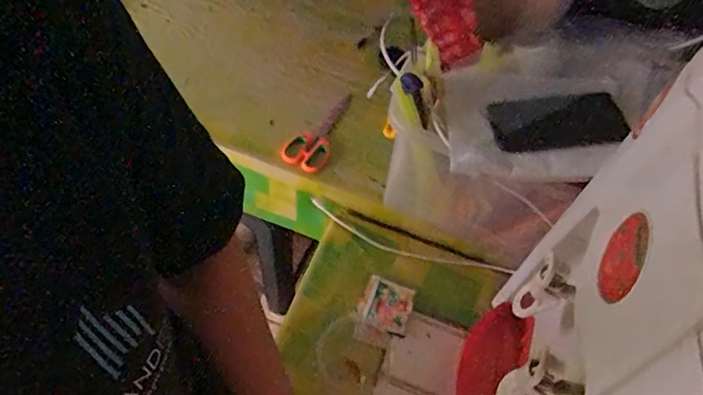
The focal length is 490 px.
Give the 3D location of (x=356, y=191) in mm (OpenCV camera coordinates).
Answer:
(7, -9, 796)

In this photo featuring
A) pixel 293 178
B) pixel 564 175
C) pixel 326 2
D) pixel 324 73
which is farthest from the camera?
pixel 326 2

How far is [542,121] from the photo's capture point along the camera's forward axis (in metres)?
0.584

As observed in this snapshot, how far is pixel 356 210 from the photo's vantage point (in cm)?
78.8

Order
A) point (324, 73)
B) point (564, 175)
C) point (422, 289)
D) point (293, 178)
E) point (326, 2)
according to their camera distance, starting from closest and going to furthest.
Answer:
point (564, 175)
point (422, 289)
point (293, 178)
point (324, 73)
point (326, 2)

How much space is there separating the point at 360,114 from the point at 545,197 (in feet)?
1.321

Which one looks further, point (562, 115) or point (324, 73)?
point (324, 73)

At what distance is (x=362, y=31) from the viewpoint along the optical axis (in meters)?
1.018

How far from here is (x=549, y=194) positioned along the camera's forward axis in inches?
21.55

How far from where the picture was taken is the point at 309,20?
3.382 feet

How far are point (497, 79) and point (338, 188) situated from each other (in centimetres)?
30.1

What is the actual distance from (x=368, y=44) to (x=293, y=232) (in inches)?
16.38

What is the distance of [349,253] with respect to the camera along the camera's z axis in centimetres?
74.8

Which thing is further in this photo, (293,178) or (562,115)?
(293,178)

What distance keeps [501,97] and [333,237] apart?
32.1cm

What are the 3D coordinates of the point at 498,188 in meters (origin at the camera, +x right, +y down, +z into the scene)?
(0.171, -0.011, 0.579)

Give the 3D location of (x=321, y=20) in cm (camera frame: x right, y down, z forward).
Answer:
(-6.3, -37.1, 103.0)

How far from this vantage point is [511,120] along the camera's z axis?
59.7 centimetres

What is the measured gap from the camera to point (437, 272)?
2.414ft

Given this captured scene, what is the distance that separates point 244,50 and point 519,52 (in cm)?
54.8

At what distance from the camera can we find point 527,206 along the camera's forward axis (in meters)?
0.573

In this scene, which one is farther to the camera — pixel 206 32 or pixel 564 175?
pixel 206 32

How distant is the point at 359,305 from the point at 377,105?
14.33 inches
